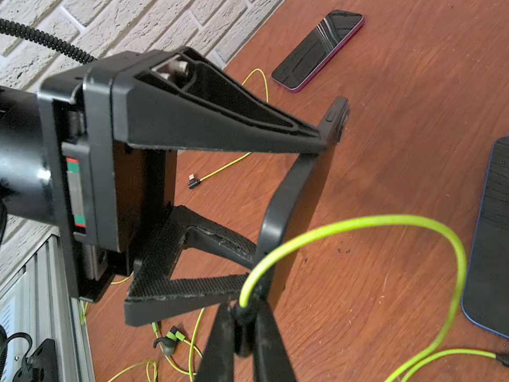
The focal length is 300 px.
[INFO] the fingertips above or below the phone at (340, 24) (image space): below
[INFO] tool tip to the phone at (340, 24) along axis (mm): 406
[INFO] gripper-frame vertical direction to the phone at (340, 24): up
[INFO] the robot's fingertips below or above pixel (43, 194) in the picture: below
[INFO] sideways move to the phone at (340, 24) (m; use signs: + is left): -0.136
